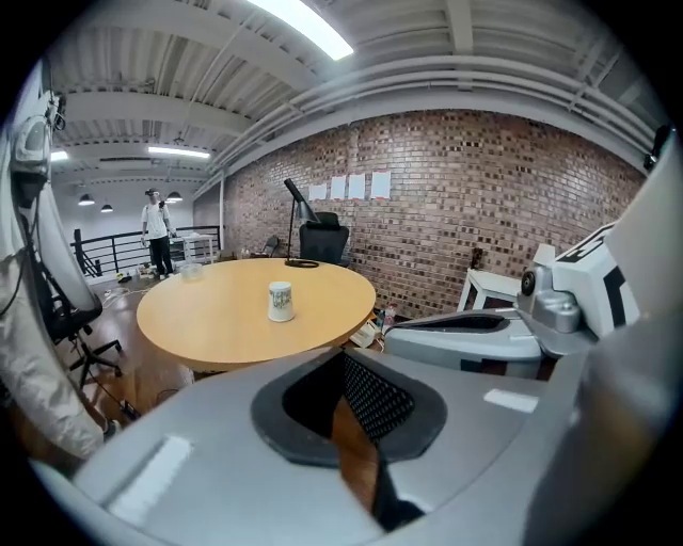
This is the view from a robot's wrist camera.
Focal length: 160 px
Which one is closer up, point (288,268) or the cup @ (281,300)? the cup @ (281,300)
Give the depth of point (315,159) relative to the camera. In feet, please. 6.6 feet
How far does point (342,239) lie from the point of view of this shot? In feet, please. 5.1 feet
